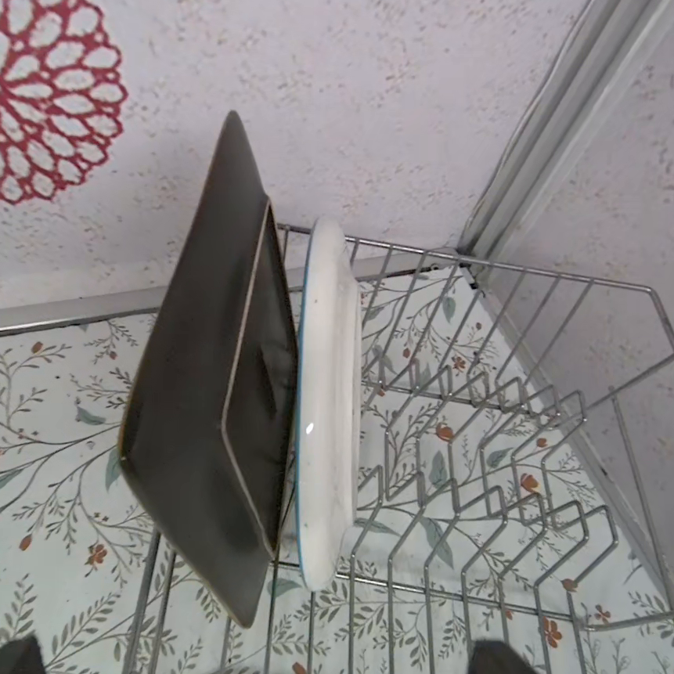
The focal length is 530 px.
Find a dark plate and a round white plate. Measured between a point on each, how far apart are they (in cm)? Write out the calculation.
Dark plate: at (203, 441), depth ≈ 19.8 cm
Round white plate: at (329, 395), depth ≈ 23.2 cm
Difference across the image ≈ 5.4 cm
Depth difference = 23.2 - 19.8 = 3.4 cm
Total distance = √(difference across the image² + depth difference²) = √(5.4² + 3.4²) = 6.4 cm
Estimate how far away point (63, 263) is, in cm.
46.8
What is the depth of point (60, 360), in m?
0.432
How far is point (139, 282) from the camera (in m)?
0.508
